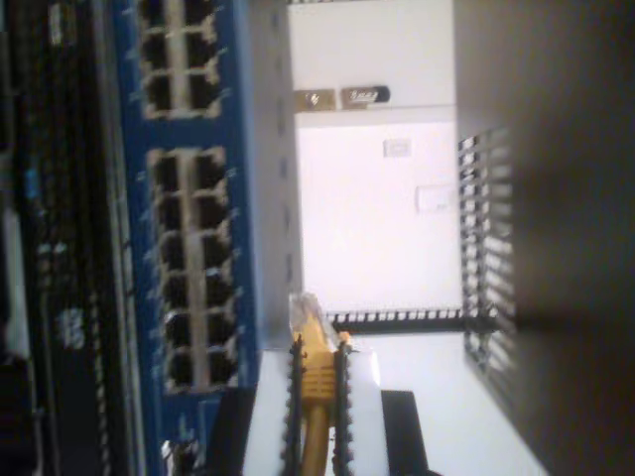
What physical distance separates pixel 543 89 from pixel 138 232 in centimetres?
26.0

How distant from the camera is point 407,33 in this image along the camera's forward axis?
9.568 ft

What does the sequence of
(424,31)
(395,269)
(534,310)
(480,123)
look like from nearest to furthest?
1. (534,310)
2. (480,123)
3. (395,269)
4. (424,31)

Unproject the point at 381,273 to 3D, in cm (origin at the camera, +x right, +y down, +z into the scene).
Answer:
(19.3, 12.9, 205.4)

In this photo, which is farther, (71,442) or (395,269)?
(395,269)

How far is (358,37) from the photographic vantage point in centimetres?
294.8

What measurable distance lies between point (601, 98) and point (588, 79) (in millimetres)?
17

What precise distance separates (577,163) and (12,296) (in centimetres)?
26.8

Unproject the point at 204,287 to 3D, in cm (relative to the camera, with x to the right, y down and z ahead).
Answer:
(-4.2, 1.8, 21.4)

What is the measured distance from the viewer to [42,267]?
0.203 m

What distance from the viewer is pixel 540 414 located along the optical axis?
15.26 inches

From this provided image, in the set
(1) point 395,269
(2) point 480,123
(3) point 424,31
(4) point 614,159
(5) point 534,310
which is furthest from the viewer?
(3) point 424,31

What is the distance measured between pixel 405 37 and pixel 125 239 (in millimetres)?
2910

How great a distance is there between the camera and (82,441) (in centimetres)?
20.7

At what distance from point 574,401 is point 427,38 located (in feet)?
9.188

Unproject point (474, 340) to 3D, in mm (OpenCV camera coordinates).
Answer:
(140, 98, 566)

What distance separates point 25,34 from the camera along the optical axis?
0.197 metres

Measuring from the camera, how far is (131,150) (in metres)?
0.209

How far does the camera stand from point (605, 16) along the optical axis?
0.282m

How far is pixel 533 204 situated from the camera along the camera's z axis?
38.3 cm

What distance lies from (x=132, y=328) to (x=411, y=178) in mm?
2192

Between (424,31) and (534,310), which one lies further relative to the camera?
(424,31)

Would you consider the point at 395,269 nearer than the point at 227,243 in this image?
No
